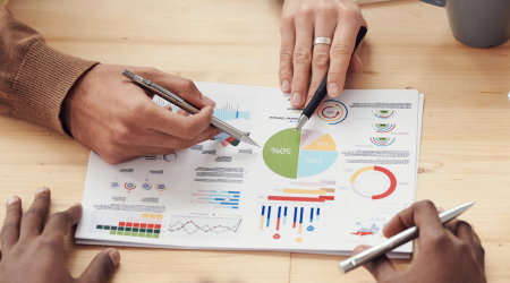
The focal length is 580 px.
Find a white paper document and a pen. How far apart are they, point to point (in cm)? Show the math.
White paper document: pixel (266, 178), depth ≈ 51.2 cm
Pen: pixel (186, 105), depth ≈ 51.7 cm
Offset in the image plane ≈ 9.6 cm
Depth offset = 51.7 - 51.2 = 0.5 cm
Straight-line distance = sqrt(offset in the image plane^2 + depth offset^2) = sqrt(9.6^2 + 0.5^2) = 9.6 cm
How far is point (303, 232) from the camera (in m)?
0.487
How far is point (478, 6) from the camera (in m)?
0.518
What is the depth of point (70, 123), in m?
0.538
